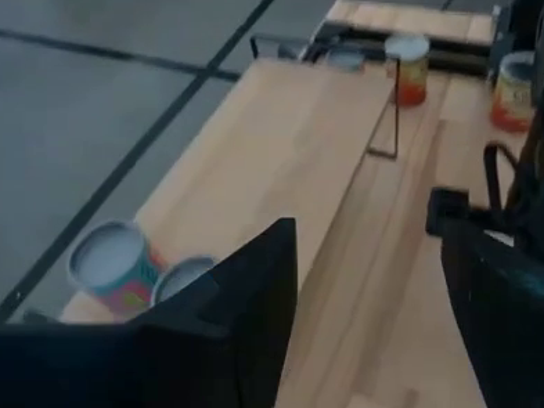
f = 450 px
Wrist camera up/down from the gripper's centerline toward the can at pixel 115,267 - down
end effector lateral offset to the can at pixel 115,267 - left 19 cm
